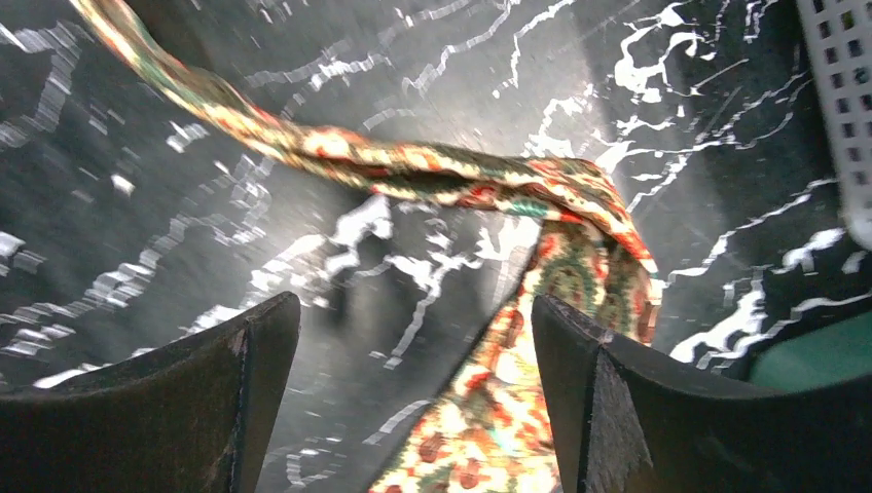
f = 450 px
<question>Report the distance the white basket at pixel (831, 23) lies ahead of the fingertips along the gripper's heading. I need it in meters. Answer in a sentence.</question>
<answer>In the pointing direction, the distance still to close between the jaws and the white basket at pixel (831, 23) is 0.092 m.</answer>
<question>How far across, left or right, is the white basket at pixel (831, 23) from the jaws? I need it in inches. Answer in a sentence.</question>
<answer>I need to move sideways to line up with the white basket at pixel (831, 23), and the move is 6.3 in to the right.</answer>
